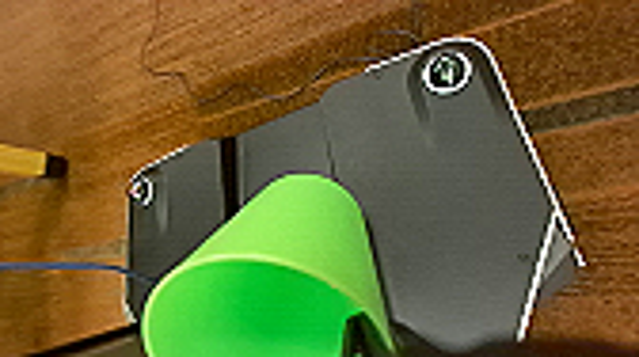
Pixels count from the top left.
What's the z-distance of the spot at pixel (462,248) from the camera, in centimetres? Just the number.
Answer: 37.4
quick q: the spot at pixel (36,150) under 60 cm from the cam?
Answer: No
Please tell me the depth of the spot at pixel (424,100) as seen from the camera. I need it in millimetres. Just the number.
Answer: 428
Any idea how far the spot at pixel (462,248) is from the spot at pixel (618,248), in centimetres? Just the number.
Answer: 36.9
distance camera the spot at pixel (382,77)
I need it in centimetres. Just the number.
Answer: 46.0
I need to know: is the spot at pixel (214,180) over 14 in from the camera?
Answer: Yes
